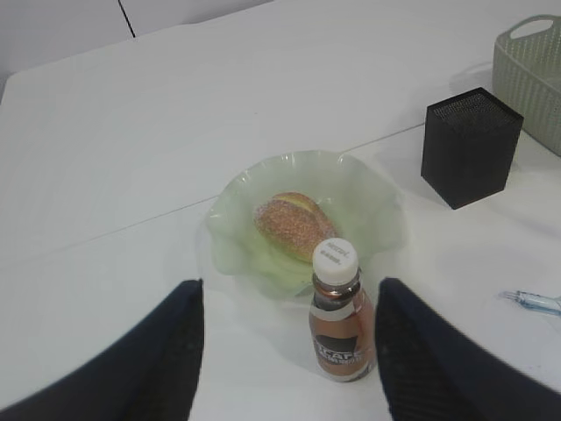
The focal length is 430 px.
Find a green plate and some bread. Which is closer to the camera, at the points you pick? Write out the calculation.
Green plate: pixel (357, 199), depth ≈ 52.3 cm
Bread: pixel (291, 219), depth ≈ 46.9 cm
Comparison: 46.9 < 52.3
Answer: bread
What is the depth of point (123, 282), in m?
0.53
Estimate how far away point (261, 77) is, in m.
0.80
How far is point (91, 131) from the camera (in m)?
0.77
